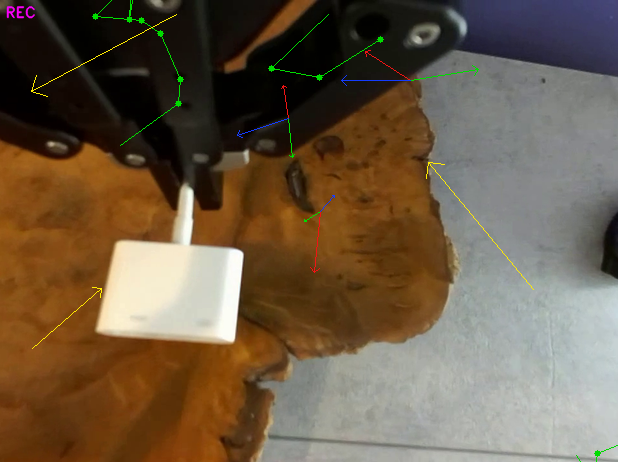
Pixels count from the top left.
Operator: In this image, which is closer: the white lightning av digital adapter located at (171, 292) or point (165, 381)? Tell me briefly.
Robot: the white lightning av digital adapter located at (171, 292)
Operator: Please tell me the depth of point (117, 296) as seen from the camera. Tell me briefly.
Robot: 127 millimeters or so.
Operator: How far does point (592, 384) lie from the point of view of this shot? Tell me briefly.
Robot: About 254 millimeters from the camera.
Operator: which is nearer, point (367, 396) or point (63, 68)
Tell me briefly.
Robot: Point (63, 68) is closest.
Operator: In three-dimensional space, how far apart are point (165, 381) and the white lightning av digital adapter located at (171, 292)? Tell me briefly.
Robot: Straight line: 73 millimeters.
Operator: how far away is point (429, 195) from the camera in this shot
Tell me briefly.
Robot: Maybe 203 millimeters.
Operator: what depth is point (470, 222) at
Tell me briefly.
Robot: 268 millimeters.
